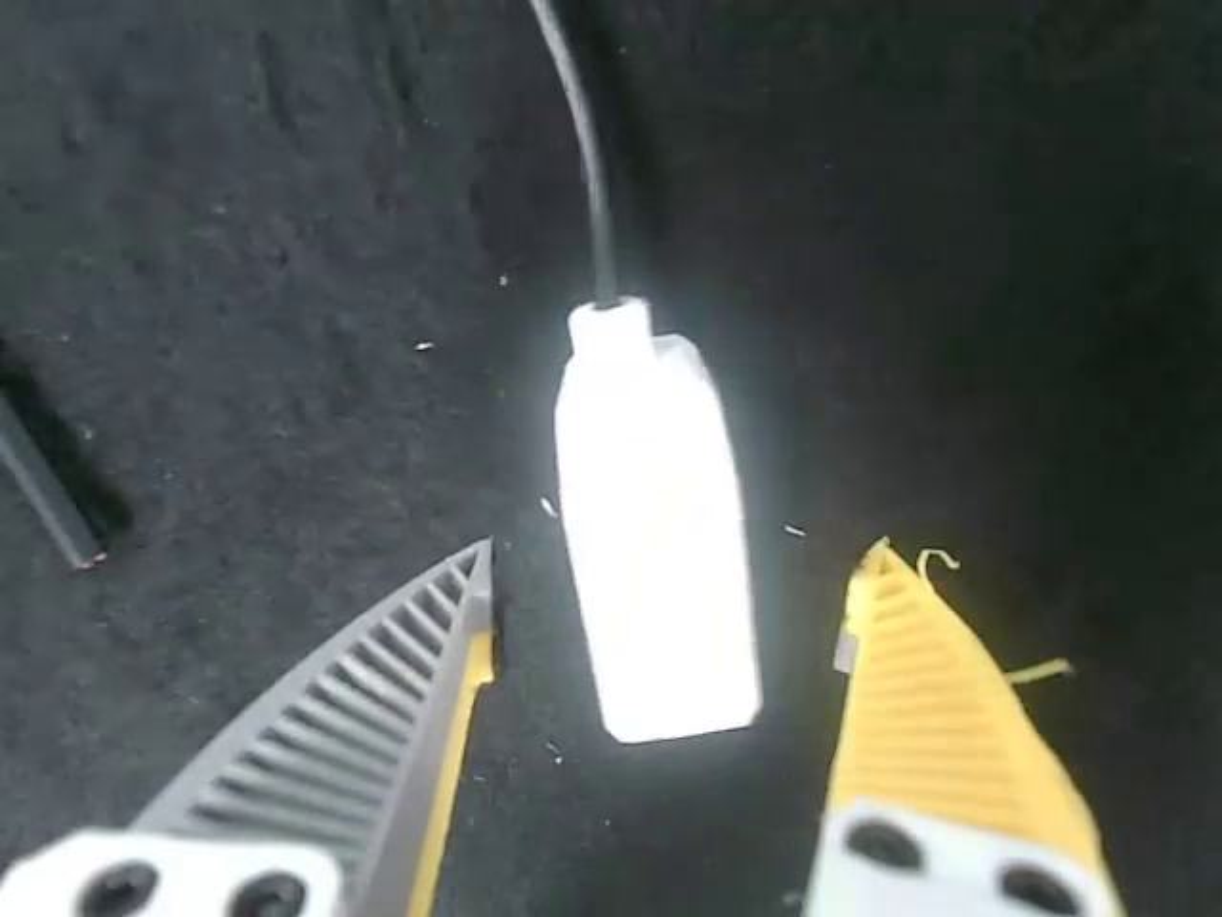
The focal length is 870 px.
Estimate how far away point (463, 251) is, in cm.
12.5
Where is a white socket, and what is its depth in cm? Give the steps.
Pixel: (653, 554)
Endpoints: (616, 307), (691, 735)
Apparent size = √((691 − 616)² + (735 − 307)²) = 435 px
Real size ≈ 6.3 cm
Depth = focal length × real size / apparent size = 870 × 6.3 / 435 = 12.6 cm
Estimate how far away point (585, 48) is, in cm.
11.6
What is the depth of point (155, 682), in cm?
14.9
